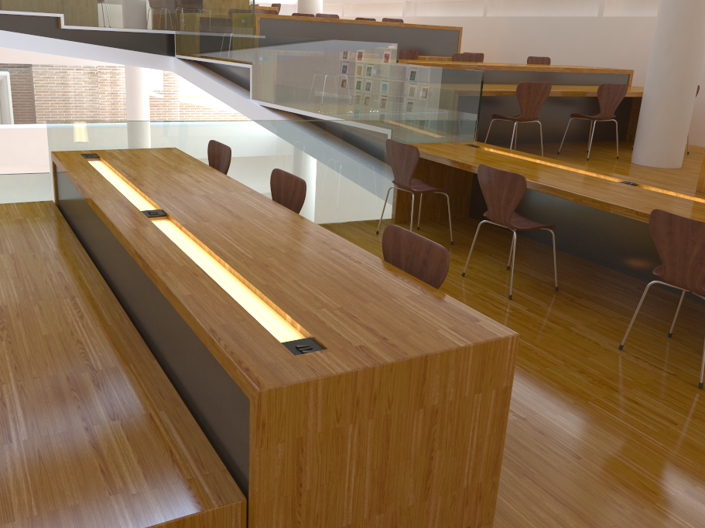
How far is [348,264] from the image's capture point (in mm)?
2338

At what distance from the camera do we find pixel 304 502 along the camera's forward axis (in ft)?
5.41

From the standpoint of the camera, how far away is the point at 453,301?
2.06 meters

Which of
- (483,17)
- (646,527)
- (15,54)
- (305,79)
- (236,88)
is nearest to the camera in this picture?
(646,527)

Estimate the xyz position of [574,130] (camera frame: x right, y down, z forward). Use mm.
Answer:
(2419, -1460, 7509)

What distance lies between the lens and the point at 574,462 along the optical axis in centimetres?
236

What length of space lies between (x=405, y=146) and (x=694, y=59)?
306cm

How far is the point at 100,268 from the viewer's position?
3.09 m

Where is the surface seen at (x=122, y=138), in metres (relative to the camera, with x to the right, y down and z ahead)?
(-1.46, -0.80, 4.31)

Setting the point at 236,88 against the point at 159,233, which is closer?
the point at 159,233

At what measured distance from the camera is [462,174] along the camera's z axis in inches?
215

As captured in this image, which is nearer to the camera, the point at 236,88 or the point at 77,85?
the point at 236,88

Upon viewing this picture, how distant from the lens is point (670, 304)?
3897 mm

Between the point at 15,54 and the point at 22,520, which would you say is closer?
the point at 22,520

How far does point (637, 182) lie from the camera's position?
4.13 metres

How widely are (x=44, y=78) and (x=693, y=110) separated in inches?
469

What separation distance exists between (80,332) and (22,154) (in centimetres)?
1293

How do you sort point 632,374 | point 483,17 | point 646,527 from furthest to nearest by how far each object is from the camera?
1. point 483,17
2. point 632,374
3. point 646,527

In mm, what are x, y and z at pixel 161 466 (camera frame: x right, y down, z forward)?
(-480, 508, 1720)

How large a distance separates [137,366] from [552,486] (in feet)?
4.57

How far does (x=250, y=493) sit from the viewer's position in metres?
1.60

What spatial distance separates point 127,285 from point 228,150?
157 centimetres

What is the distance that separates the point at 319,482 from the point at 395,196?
3.73 m
